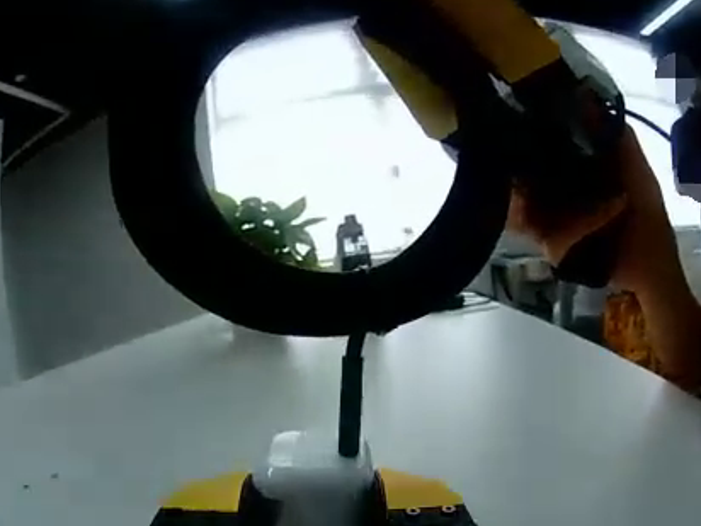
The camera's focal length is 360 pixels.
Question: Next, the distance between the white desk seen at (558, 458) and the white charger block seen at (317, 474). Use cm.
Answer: 20.4 cm

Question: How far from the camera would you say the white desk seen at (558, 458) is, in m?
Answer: 0.193 m

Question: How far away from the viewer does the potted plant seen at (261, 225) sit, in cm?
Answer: 81.1 cm

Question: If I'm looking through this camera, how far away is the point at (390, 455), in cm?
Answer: 24.5 cm

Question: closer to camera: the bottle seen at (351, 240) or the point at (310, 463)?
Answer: The point at (310, 463)

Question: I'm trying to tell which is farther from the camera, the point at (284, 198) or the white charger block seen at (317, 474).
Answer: The point at (284, 198)

